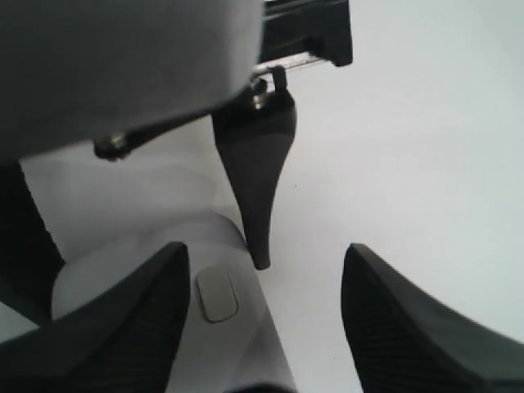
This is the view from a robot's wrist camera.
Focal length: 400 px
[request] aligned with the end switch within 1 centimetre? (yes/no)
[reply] No.
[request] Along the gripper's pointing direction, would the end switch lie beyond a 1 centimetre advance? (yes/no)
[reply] Yes.
